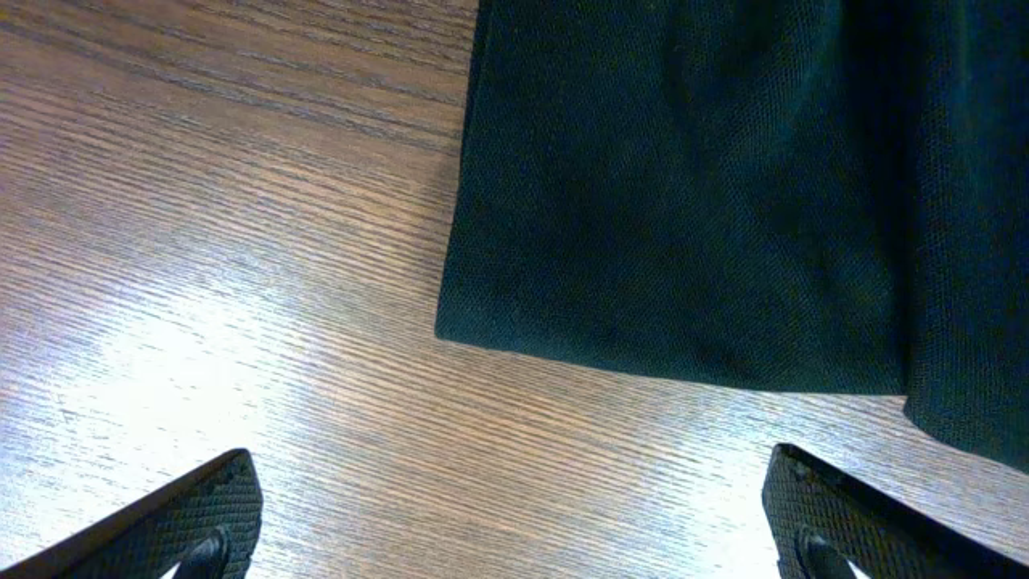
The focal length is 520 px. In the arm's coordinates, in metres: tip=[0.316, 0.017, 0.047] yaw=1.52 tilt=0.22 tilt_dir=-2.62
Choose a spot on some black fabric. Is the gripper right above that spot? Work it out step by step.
Black fabric: at (742, 214)
Spot straight below the gripper: (536, 354)
Error right in the image ≈ 0.050 m
Error up in the image ≈ 0.043 m
Image right, in the arm's axes = (cos(yaw), sin(yaw)) = (cos(1.52), sin(1.52)) = (0.051, 0.999)
Image up, in the arm's axes = (-sin(yaw), cos(yaw)) = (-0.999, 0.051)
Move = error right × image right + error up × image up = 0.050 × (0.051, 0.999) + 0.043 × (-0.999, 0.051) = (-0.040, 0.052) m
Target = tip + move = (0.316, 0.017) + (-0.040, 0.052) = (0.276, 0.069) m
Length of the move = √((-0.040)² + 0.052²) = 0.066 m
Lined up (within 0.02 m)? 0.066 ≥ 0.02, so no
